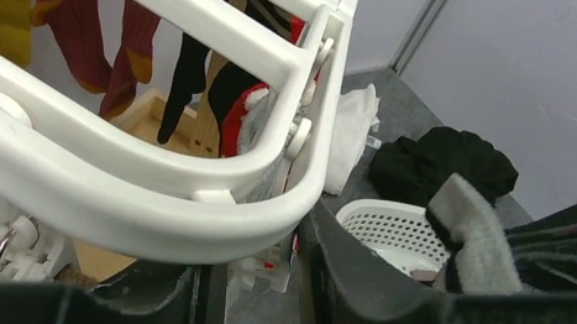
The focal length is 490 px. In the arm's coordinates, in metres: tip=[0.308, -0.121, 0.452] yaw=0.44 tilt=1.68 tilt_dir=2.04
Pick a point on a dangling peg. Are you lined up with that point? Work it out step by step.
Dangling peg: pixel (268, 266)
Spot straight below the gripper: (263, 198)
Offset right in the picture ~ 0.007 m
Offset up in the picture ~ -0.011 m
Picture right, in the arm's axes = (cos(yaw), sin(yaw)) = (cos(0.44), sin(0.44)) = (0.905, 0.426)
Picture up, in the arm's axes = (-sin(yaw), cos(yaw)) = (-0.426, 0.905)
Move = offset right * picture right + offset up * picture up = 0.007 * (0.905, 0.426) + (-0.011) * (-0.426, 0.905) = (0.011, -0.007) m
New position = tip + move = (0.308, -0.121) + (0.011, -0.007) = (0.319, -0.128) m
Length of the move = sqrt(0.011**2 + (-0.007)**2) = 0.013 m
Lined up (within 0.02 m)? 0.013 < 0.02, so yes
